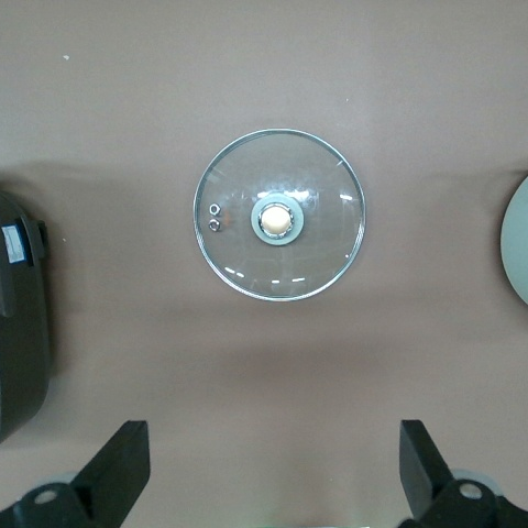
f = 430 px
How much more forward travel do the fingers need to be level with the lid at (278, 200)? Measure in centimeters.
=> 42.1 cm
Would the jaws have to travel up or down in the wrist-cam image to be aimed directly at the lid at (278, 200)?
=> up
